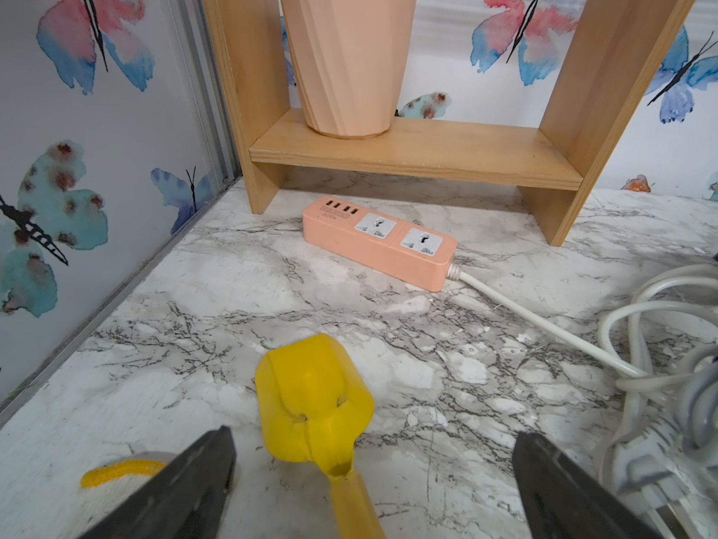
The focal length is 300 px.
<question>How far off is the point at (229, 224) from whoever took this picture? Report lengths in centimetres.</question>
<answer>35.0 cm</answer>
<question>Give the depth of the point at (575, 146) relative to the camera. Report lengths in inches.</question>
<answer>12.4 in</answer>
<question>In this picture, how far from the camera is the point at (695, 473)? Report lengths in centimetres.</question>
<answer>17.6 cm</answer>
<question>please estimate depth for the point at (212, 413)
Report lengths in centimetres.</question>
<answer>19.9 cm</answer>
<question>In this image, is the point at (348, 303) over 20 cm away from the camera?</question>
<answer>yes</answer>
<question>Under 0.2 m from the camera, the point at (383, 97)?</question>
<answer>no</answer>
